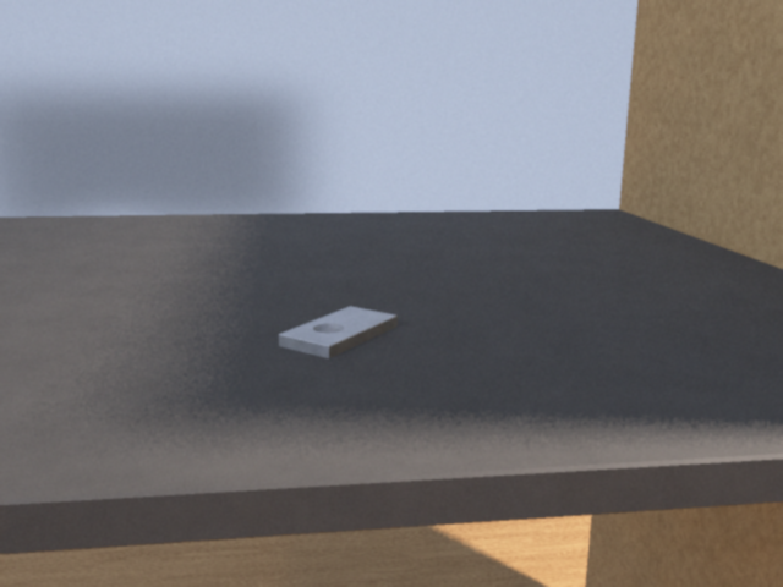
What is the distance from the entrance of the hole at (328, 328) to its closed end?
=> 4 millimeters
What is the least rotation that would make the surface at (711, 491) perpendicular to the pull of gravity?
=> 90 degrees
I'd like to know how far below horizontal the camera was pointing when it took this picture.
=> 15 degrees
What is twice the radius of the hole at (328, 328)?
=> 24 millimeters
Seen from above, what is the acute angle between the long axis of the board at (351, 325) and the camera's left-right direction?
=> 57 degrees
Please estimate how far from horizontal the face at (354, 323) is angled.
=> 0 degrees
